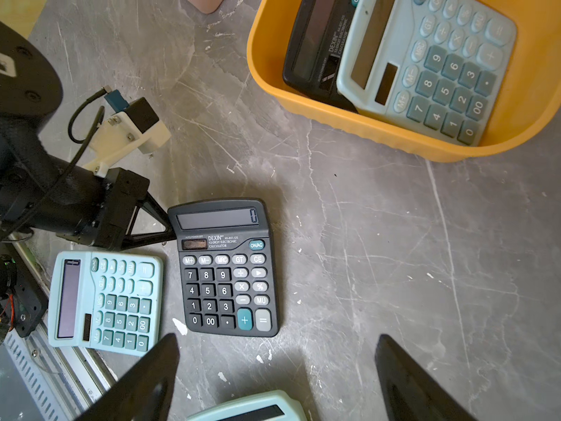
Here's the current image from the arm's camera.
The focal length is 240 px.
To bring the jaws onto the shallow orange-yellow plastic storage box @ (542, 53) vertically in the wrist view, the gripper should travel 4.3 inches up.
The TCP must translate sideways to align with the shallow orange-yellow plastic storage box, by 8.3 inches right.
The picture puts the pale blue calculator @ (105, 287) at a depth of 12.5 inches.
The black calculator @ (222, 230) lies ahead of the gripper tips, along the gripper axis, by 6.5 inches.
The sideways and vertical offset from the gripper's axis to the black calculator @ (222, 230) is 2.3 inches left and 1.9 inches down.
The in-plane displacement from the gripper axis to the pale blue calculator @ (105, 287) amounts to 8.9 inches left and 5.5 inches down.
